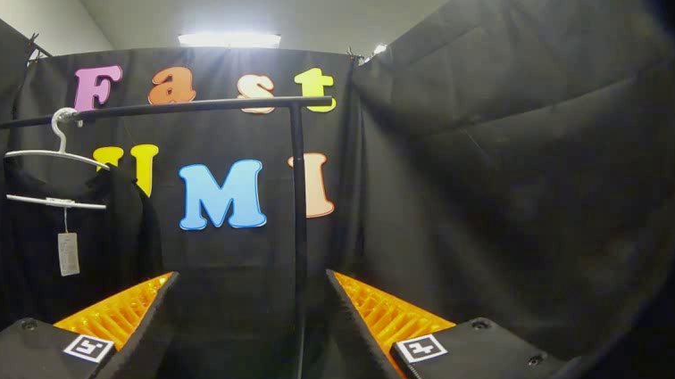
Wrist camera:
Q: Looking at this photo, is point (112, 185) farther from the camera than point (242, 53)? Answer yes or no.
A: no
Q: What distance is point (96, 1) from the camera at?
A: 136.6 cm
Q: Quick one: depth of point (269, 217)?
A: 111.1 cm
